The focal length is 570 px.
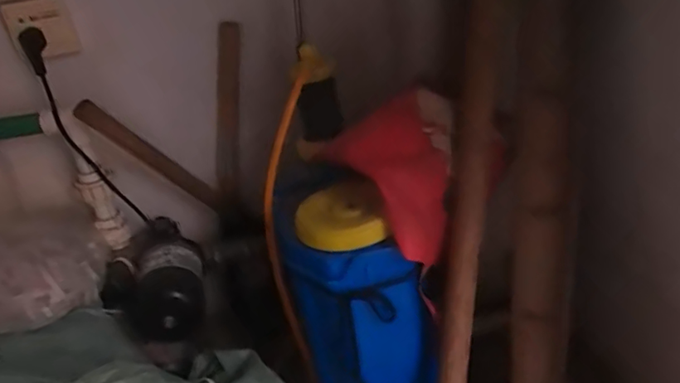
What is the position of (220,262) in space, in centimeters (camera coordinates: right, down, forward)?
(-21.8, 12.9, 104.4)

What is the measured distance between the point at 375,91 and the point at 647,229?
0.439 meters

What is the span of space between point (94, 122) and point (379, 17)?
457 mm

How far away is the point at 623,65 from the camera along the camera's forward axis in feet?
2.385

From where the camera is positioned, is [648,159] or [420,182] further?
[648,159]

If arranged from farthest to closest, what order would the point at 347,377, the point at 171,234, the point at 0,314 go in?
the point at 171,234 → the point at 0,314 → the point at 347,377

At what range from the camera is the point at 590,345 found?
78.1cm

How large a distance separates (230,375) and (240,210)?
1.158ft

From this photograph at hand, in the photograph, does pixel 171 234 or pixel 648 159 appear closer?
pixel 648 159

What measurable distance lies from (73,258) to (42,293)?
0.203ft

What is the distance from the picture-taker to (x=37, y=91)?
3.486 feet

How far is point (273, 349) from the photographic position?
1065 millimetres

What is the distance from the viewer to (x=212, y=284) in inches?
41.38

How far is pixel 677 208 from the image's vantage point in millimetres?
715

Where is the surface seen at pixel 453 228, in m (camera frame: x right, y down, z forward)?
(0.127, 0.041, 0.642)

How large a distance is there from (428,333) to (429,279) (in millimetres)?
67

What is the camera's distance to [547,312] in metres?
0.732

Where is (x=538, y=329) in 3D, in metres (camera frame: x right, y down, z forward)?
(0.255, 0.177, 0.736)

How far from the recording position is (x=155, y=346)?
91.6cm

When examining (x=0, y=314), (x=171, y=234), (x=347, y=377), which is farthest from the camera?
(x=171, y=234)

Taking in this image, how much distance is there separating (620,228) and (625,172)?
0.074m

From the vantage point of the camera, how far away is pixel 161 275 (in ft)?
2.909

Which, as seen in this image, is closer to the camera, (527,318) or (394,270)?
(394,270)
